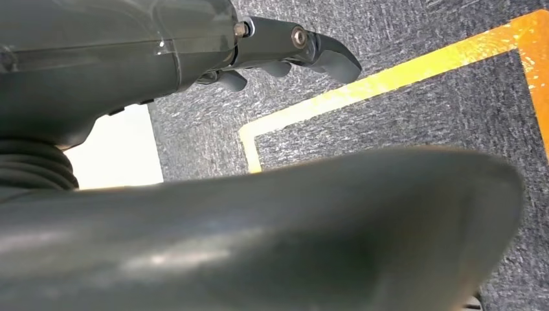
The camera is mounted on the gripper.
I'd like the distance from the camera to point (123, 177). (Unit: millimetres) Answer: 1071 millimetres.
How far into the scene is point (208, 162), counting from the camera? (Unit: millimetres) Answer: 944 millimetres.
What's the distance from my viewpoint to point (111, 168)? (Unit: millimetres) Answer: 1044 millimetres.
